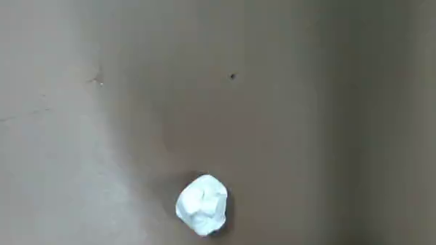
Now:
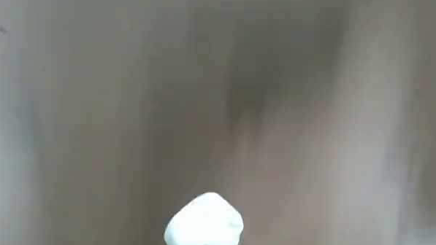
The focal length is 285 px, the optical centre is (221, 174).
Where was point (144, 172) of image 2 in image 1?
[370, 179]
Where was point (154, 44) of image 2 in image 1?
[370, 44]
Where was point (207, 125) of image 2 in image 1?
[430, 114]
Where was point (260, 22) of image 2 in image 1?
out of view
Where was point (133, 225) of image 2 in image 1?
[362, 234]
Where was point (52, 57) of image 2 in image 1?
[278, 89]
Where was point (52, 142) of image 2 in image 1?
[284, 170]
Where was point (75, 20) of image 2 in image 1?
[295, 46]
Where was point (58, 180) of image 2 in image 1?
[292, 204]
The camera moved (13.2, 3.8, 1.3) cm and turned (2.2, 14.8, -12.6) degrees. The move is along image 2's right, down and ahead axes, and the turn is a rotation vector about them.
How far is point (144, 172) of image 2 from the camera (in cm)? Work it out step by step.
In image 1: (370, 179)
Lens distortion: small
With the camera's turn undone = (370, 179) rotated by (-2.2, -14.8, 12.6) degrees = (281, 211)
Shift in x = 281 - 144 = 137 px
Pixels from centre = 281 - 221 = 60 px
Depth = (focal length * move right - pixels from centre * move ahead) / shift = (285 * 13.2 - 60 * 1.3) / 137 = (3762 - 78) / 137 = 3684 / 137 = 26.9 cm
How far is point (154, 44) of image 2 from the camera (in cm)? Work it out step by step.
In image 1: (370, 44)
Lens distortion: small
With the camera's turn undone = (370, 44) rotated by (-2.2, -14.8, 12.6) degrees = (305, 93)
Shift in x = 305 - 154 = 151 px
Pixels from centre = 305 - 221 = 84 px
Depth = (focal length * move right - pixels from centre * move ahead) / shift = (285 * 13.2 - 84 * 1.3) / 151 = (3762 - 109.2) / 151 = 3652.8 / 151 = 24.2 cm
